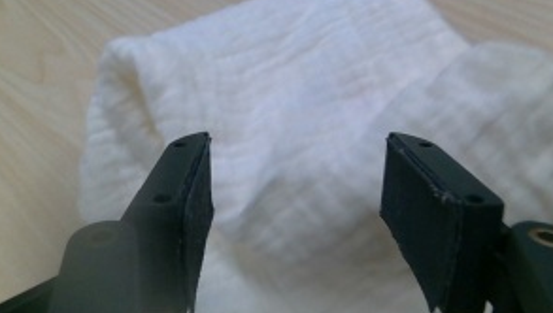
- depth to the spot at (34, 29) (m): 0.25
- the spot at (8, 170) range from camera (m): 0.20
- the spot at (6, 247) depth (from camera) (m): 0.18
